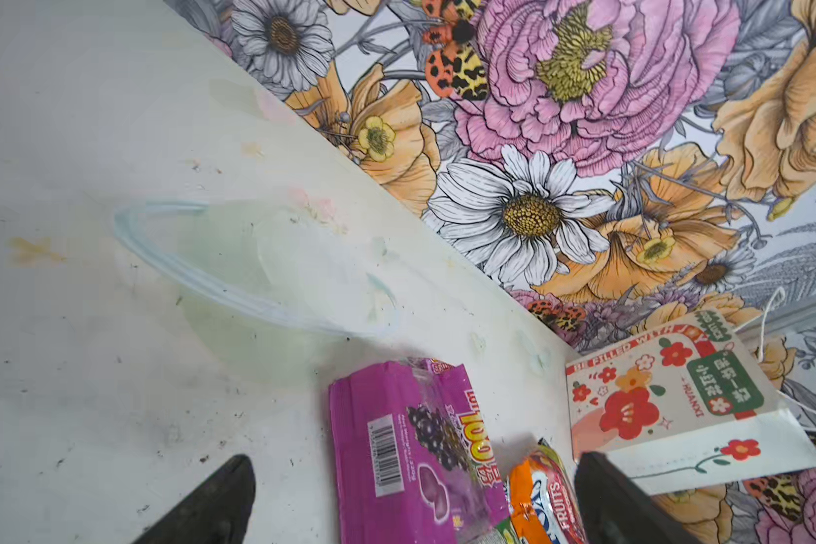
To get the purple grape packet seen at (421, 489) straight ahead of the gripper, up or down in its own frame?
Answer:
down
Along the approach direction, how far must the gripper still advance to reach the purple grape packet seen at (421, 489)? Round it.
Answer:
0.09 m
